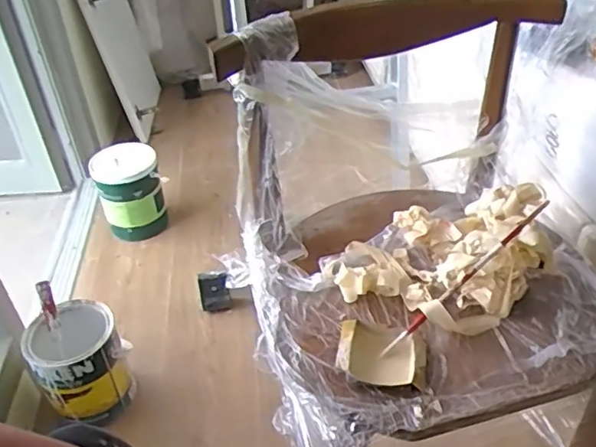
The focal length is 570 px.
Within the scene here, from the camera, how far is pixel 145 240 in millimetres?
1606

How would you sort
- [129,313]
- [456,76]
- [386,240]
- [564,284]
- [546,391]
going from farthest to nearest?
[456,76]
[129,313]
[386,240]
[564,284]
[546,391]

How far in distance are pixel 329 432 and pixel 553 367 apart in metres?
0.28

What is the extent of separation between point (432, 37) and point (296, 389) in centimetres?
50.7

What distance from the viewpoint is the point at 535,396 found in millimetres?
652

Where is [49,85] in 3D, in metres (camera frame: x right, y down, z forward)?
(-0.775, -0.431, 1.784)

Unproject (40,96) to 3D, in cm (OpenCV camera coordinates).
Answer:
(-81.0, -39.9, 180.3)

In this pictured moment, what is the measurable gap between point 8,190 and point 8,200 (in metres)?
0.03

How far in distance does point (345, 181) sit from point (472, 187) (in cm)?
20.5

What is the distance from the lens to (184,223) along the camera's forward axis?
5.468 feet

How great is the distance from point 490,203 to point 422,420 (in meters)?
0.33

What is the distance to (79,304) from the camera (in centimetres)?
113.8

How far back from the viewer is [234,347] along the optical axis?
4.124 ft

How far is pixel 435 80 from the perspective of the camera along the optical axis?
5.236ft

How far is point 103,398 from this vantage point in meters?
1.11

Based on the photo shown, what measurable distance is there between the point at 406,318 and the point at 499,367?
0.13m

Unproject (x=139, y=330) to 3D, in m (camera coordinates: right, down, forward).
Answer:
(-0.382, 0.257, 1.374)

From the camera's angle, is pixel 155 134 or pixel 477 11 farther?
pixel 155 134

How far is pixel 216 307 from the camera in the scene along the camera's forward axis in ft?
4.42

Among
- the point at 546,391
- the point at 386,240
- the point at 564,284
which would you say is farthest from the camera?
the point at 386,240

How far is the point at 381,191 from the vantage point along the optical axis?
3.225 ft

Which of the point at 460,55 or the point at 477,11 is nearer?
the point at 477,11

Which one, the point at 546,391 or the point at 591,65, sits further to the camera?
the point at 591,65
